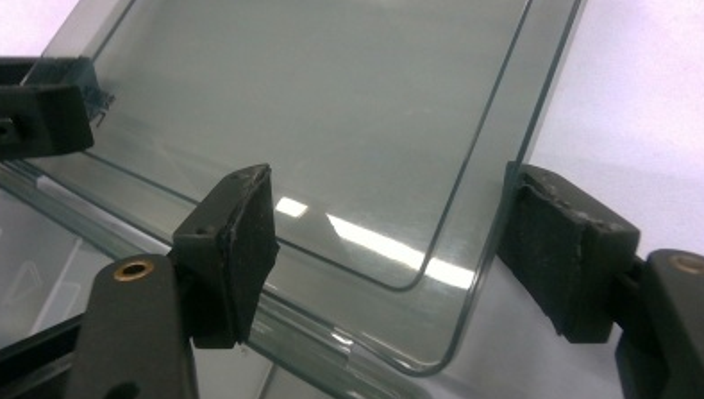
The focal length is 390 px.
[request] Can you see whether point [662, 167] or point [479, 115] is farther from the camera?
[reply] Point [479, 115]
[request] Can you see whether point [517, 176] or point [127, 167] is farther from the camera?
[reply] Point [127, 167]
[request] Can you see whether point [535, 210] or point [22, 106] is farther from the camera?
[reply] Point [22, 106]
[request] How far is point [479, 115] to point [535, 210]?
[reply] 4.7 cm
